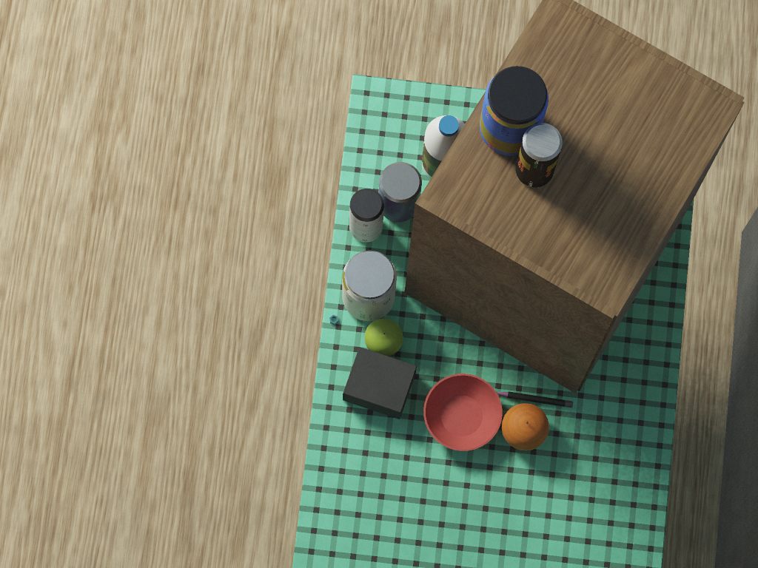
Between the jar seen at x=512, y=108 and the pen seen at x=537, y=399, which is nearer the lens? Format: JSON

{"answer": "jar"}

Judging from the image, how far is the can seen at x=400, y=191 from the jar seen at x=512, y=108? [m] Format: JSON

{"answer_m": 0.57}

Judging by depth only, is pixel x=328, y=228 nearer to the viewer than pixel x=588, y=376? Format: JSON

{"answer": false}

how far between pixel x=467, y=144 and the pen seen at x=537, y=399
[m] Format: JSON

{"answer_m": 0.59}

